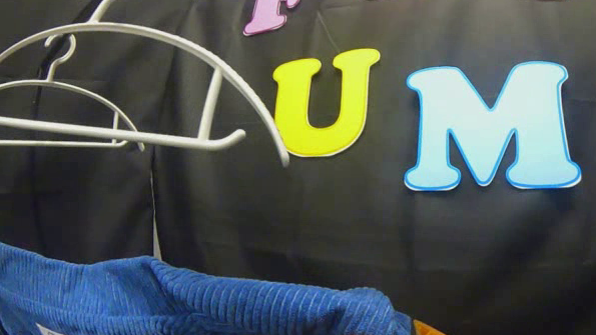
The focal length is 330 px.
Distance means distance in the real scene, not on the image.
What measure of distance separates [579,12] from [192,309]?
2.876 feet

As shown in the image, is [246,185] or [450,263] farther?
[246,185]

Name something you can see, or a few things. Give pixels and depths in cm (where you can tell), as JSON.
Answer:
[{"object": "garment", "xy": [159, 305], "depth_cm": 15.5}, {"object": "white hangers", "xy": [98, 85]}]

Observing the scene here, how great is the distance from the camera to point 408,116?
2.163ft

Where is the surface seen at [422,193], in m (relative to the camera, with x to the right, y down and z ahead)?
(0.251, 0.061, 0.616)

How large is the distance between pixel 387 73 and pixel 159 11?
42.27 inches

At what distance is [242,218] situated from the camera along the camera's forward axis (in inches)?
35.49

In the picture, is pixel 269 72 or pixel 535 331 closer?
pixel 535 331

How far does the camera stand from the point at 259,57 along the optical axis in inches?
38.60

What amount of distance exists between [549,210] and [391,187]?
1.096ft

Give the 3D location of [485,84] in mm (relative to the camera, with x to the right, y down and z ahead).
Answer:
(376, -205, 564)

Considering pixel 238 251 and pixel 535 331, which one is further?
pixel 238 251

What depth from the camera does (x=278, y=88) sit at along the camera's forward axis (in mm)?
904

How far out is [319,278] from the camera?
0.74 metres

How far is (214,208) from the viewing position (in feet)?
3.21

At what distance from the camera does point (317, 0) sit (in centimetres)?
89.0

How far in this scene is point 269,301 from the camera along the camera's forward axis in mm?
124

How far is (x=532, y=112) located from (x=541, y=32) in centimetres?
23.2
